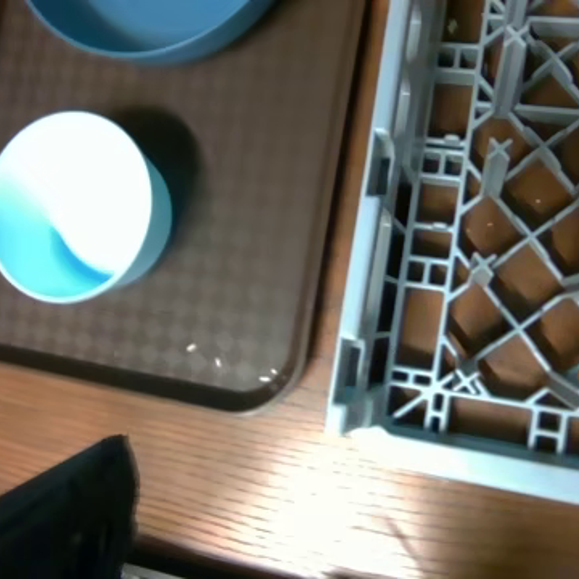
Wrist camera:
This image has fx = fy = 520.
Which of the image's two halves, right or left, should you print if you want the light blue cup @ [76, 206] in the print? left
If the camera wanted to lean toward the light blue cup, which way would it lean, left or right? left
If this image were projected onto a see-through screen, is the blue plate @ [143, 31] on the left or right for viewers on the projector's side? left
